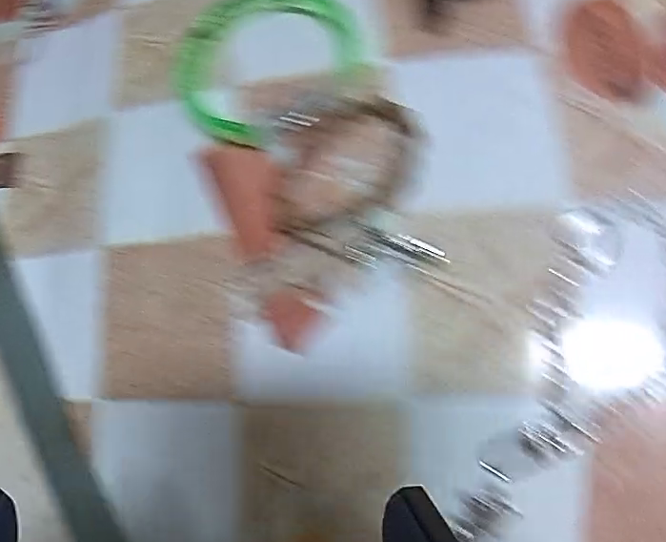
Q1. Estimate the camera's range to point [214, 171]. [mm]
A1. About 239 mm.

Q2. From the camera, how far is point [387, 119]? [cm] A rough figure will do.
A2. 23 cm.

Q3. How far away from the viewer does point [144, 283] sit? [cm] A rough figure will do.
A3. Looks like 23 cm.

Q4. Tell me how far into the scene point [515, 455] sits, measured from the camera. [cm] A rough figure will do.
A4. Point [515, 455] sits about 19 cm away.

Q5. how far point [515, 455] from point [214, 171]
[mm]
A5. About 161 mm apart.

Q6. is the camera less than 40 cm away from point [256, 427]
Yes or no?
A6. yes

